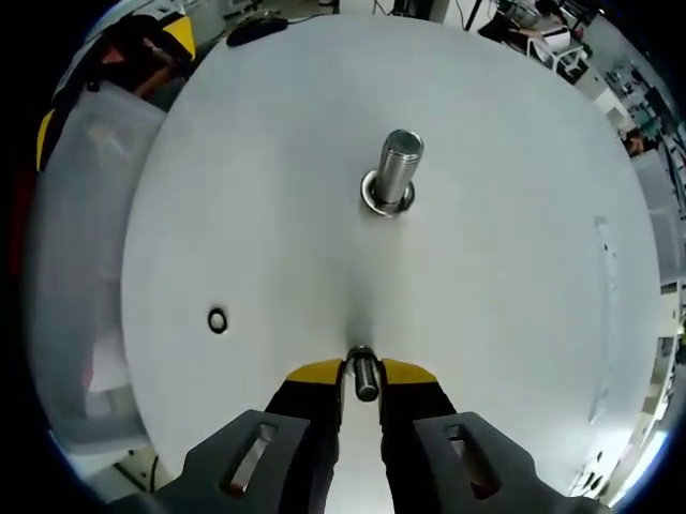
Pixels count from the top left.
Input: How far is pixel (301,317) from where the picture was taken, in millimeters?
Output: 141 mm.
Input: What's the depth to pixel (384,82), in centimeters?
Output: 18.3 cm.
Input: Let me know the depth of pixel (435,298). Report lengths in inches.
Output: 5.7 in.
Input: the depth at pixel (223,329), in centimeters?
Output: 13.8 cm.
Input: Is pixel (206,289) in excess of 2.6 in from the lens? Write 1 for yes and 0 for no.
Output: 1
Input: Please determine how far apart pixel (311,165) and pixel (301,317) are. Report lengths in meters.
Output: 0.111 m.
